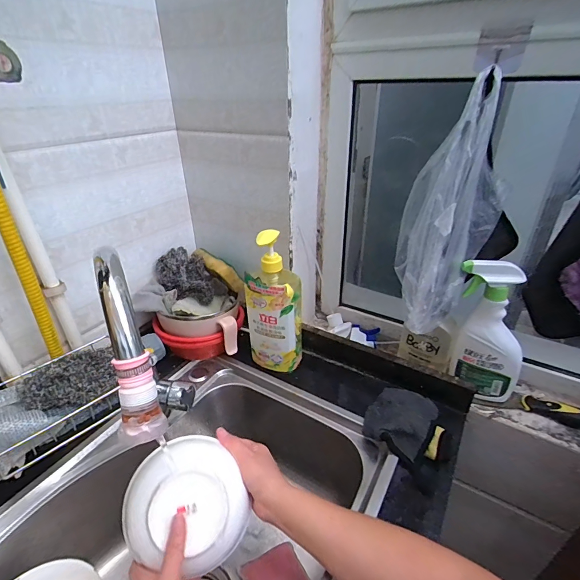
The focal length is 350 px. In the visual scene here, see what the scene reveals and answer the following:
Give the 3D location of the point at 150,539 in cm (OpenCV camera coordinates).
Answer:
(-14.8, 26.6, 36.8)

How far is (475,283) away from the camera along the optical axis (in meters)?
0.527

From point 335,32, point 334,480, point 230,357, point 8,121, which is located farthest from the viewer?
point 230,357

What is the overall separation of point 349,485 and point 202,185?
2.010ft

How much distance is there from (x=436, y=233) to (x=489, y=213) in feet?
0.267

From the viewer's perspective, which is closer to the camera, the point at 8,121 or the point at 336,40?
the point at 8,121

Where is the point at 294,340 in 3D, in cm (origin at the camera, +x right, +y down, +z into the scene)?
(0.8, 9.0, 62.5)

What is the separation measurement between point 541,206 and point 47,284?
1.078m

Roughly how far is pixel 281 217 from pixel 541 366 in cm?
52.8

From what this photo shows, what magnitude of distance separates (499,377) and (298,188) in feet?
1.509

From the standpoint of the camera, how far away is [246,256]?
695 millimetres

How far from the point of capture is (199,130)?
624mm

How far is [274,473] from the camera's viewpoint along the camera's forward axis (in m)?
0.428

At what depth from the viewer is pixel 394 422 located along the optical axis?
0.521m

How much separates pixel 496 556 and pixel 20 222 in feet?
3.350

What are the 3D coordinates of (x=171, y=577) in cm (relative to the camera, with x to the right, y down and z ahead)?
(-11.6, 28.3, 34.0)

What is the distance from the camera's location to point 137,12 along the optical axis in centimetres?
54.0

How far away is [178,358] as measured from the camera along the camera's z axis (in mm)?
683

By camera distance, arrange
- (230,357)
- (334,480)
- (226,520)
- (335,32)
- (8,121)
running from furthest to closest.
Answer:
(230,357) → (334,480) → (335,32) → (8,121) → (226,520)

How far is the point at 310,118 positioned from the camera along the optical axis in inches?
22.68

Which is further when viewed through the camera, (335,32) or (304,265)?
(304,265)

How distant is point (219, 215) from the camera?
0.692 meters
